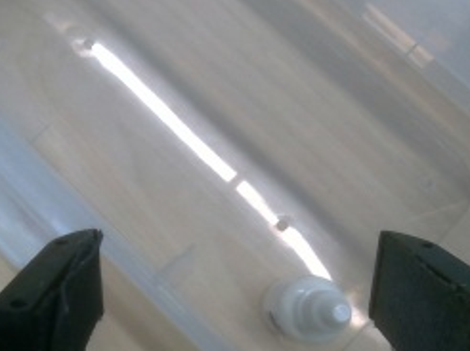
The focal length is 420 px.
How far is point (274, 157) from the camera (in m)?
0.247
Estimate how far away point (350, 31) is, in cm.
25.9
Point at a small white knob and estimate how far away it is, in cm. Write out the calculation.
Location: (306, 311)
Opposite edges: (277, 329), (337, 288)
Span in pixels = √((337 − 277)² + (329 − 288)²) = 73 px
Real span ≈ 4.1 cm
Distance from the camera = focal length × real span / span in pixels = 420 × 4.1 / 73 = 23.6 cm
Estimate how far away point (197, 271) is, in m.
0.237
